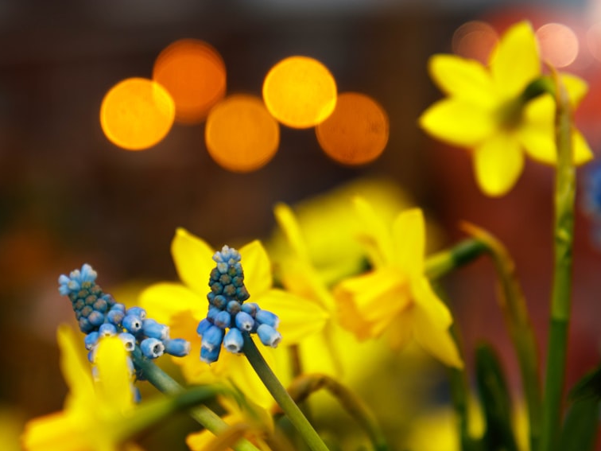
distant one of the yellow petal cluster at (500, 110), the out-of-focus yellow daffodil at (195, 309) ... yellow petal cluster
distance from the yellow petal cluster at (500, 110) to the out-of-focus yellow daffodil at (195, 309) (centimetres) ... 13.7
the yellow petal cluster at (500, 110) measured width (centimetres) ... 5.1
